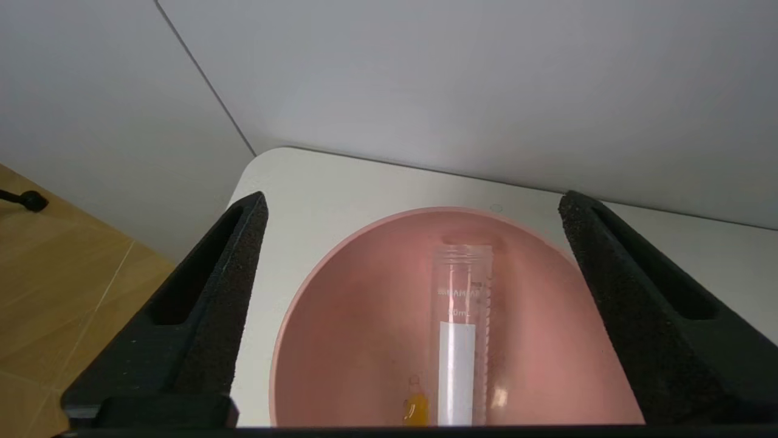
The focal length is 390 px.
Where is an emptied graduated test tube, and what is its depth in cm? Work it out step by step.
Pixel: (460, 260)
Edges: (432, 334), (488, 336)
Apparent size = sqrt((488 - 432)^2 + (336 - 334)^2) = 56 px
Actual size: about 2.8 cm
Distance = focal length * actual size / apparent size = 390 * 2.8 / 56 = 19.5 cm
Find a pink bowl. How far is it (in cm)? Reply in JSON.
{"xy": [352, 344], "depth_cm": 21.6}
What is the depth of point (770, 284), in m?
0.236
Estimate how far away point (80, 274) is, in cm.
112.2
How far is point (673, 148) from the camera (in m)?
0.210
